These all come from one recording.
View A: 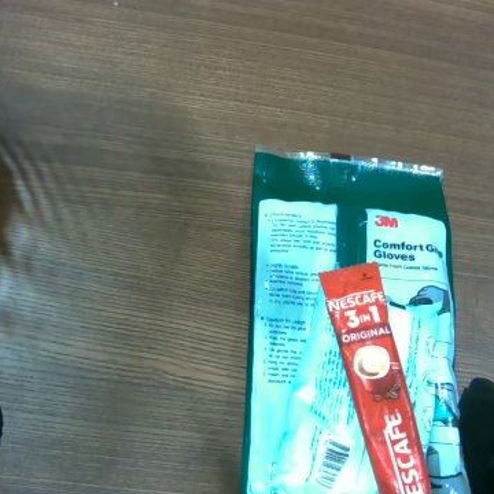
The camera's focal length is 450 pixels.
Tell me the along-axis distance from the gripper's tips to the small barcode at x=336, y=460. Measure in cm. 8.1 cm
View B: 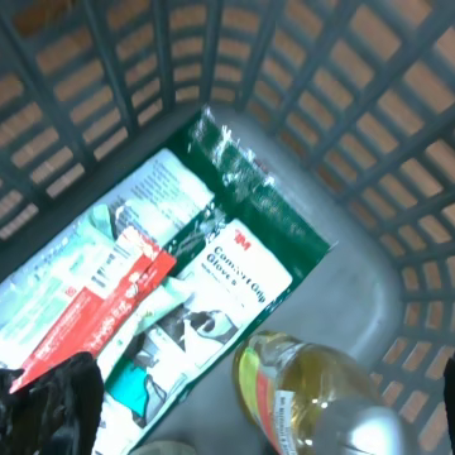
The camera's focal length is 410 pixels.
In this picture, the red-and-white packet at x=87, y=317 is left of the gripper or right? left
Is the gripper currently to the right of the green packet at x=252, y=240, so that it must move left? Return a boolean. true
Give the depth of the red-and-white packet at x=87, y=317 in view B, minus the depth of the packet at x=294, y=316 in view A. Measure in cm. -4.4 cm
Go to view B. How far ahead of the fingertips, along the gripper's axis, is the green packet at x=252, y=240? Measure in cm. 18.1 cm
